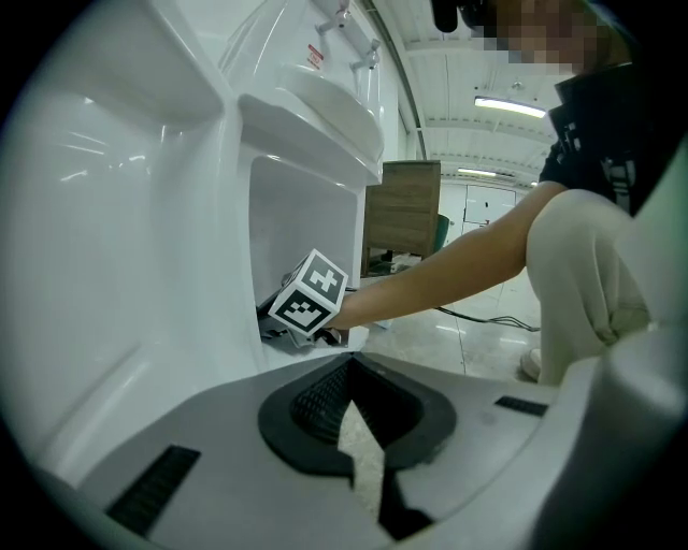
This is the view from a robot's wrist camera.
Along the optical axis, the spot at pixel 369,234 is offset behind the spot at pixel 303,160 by 85 cm.
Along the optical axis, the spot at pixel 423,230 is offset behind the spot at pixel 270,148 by 71 cm.
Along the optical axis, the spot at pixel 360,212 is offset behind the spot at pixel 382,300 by 14 cm.
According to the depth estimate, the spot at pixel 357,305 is 21 cm from the camera.
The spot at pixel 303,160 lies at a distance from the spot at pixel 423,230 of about 83 cm.
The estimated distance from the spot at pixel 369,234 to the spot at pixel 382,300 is 89 cm.
